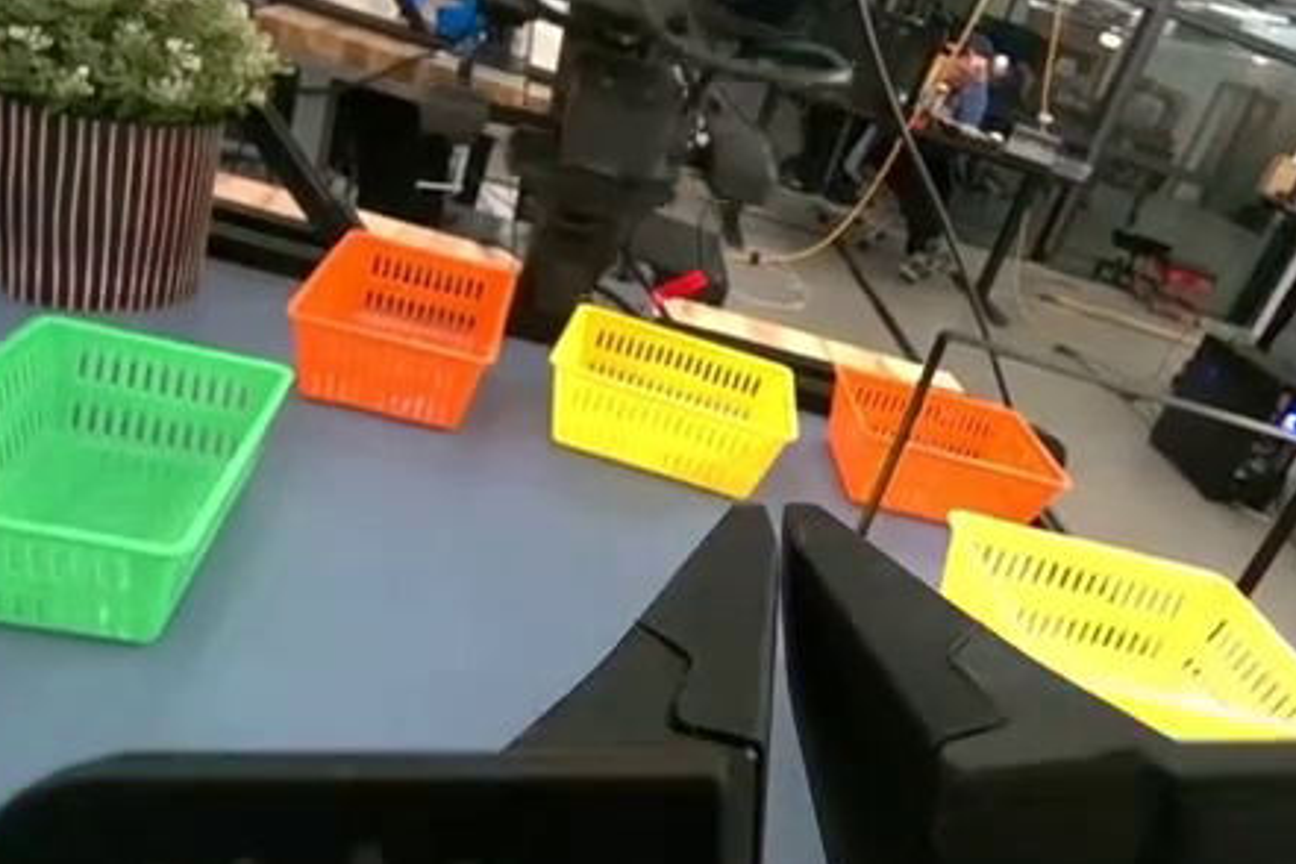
The green basket at <74, 427>: which way does the orange basket at <401, 307> have to move to get there, right or left?
[a] right
[b] left
[b] left
Is the yellow basket at <674, 404> less than 88 mm wide?
[a] Yes
[b] No
[b] No
To get the yellow basket at <674, 404> over to the orange basket at <401, 307>, would it have to go right or left in the image?
[a] left
[b] right
[a] left
Looking at the green basket at <74, 427>, would the orange basket at <401, 307> have to come closer to the camera or go farther from it to end up there?
[a] closer
[b] farther
[a] closer
